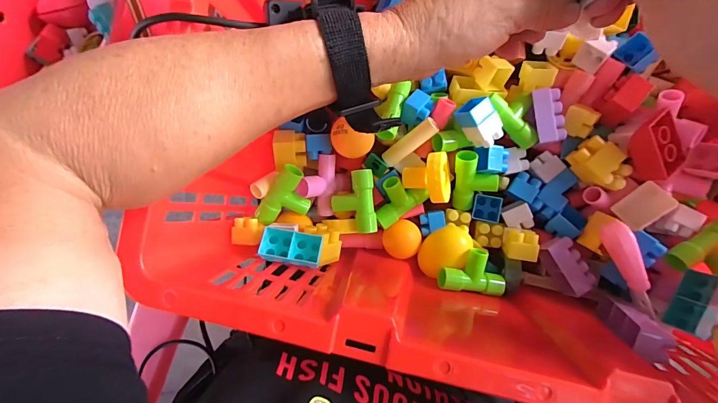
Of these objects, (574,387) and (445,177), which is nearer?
(574,387)

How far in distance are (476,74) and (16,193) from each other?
12.90 inches

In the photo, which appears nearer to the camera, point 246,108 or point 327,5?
point 246,108

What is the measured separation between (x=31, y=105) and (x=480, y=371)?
0.853 feet

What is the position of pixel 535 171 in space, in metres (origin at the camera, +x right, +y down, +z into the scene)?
(0.161, -0.027, 0.330)

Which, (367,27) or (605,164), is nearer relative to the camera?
(367,27)

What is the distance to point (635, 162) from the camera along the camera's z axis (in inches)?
11.54

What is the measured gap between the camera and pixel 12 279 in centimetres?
13.8

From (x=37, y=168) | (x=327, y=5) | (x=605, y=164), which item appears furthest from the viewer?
(x=605, y=164)

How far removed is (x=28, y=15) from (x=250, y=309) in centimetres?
50.4

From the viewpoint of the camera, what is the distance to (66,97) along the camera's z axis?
16.3cm

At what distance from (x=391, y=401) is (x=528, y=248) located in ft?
0.546

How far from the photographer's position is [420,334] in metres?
0.332

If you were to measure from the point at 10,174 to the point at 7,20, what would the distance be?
1.421 ft

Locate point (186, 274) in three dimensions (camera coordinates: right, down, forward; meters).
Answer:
(-0.115, 0.048, 0.240)

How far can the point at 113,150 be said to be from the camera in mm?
170

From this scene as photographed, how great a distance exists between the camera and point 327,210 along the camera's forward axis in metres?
0.342

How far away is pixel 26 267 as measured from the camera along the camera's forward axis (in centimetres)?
14.3

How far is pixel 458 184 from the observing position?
0.336m

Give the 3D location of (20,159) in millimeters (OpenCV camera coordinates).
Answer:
(-146, -18, 156)

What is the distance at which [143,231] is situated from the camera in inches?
9.05

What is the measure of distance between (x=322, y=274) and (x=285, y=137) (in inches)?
4.97

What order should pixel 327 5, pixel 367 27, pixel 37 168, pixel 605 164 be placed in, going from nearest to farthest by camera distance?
pixel 37 168 < pixel 367 27 < pixel 327 5 < pixel 605 164
